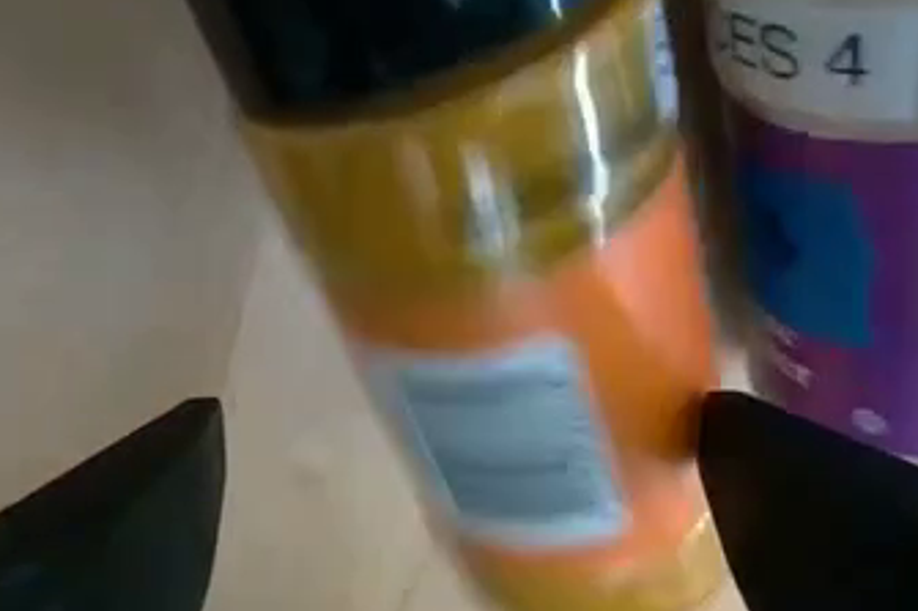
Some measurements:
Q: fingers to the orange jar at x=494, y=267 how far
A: Around 30 millimeters to the orange jar at x=494, y=267.
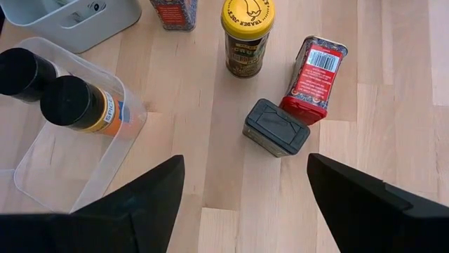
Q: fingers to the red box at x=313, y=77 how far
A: Around 165 millimeters to the red box at x=313, y=77.
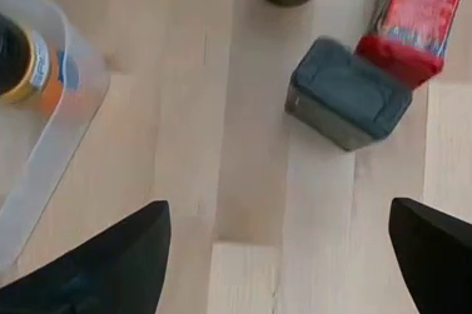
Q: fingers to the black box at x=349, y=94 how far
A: Around 116 millimeters to the black box at x=349, y=94.
